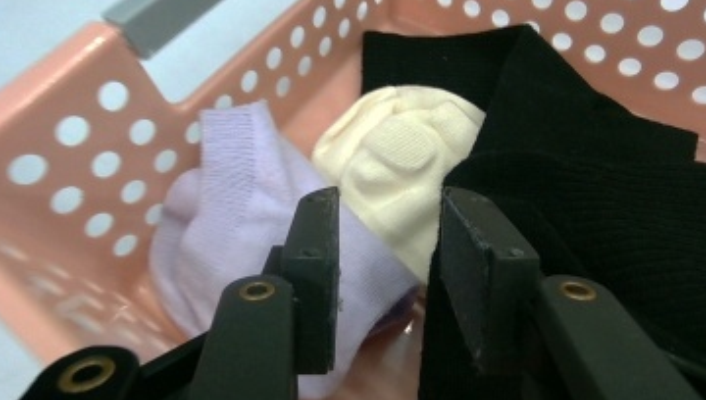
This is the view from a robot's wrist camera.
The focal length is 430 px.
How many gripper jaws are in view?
Two jaws
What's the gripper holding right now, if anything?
Nothing between the jaws
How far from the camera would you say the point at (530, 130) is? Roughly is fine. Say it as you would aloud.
Fifteen centimetres
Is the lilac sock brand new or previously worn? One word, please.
Unknown
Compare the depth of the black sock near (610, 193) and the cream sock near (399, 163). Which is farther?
The cream sock
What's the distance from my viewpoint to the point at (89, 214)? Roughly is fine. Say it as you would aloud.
Thirteen centimetres
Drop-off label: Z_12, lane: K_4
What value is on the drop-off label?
Z_12
